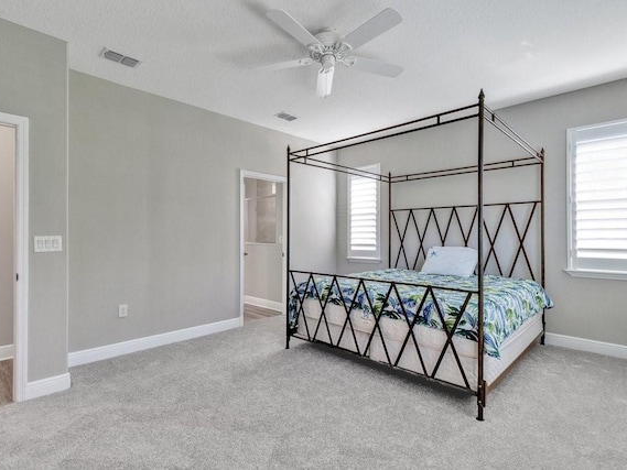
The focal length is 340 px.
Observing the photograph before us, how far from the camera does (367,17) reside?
7.79 ft

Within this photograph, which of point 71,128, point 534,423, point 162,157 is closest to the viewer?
point 534,423

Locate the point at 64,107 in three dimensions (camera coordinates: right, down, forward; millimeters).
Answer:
(-1952, -1000, 2603)

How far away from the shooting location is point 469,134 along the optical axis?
438 cm

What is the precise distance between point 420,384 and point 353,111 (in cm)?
306

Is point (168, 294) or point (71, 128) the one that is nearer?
point (71, 128)

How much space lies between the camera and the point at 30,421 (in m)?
2.12

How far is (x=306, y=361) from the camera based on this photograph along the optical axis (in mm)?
3193

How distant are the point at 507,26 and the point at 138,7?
2.57 meters

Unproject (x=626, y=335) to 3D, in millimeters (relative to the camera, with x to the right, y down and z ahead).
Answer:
(2950, 948, 3347)

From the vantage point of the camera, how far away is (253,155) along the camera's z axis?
4582mm

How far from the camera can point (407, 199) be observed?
4942 mm

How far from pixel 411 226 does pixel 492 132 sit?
1.51 metres

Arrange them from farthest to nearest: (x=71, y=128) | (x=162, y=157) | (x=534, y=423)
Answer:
(x=162, y=157) → (x=71, y=128) → (x=534, y=423)

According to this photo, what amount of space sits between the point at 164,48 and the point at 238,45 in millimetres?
616

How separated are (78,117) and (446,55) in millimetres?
3310

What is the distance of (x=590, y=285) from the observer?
3543 millimetres

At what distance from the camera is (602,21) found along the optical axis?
247 cm

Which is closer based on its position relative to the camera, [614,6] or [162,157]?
[614,6]

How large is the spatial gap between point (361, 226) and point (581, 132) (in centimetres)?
287

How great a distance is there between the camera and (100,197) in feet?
10.6

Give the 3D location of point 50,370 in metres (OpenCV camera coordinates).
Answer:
(-2.01, 1.03, 2.53)

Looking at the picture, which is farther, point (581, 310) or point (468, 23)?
point (581, 310)
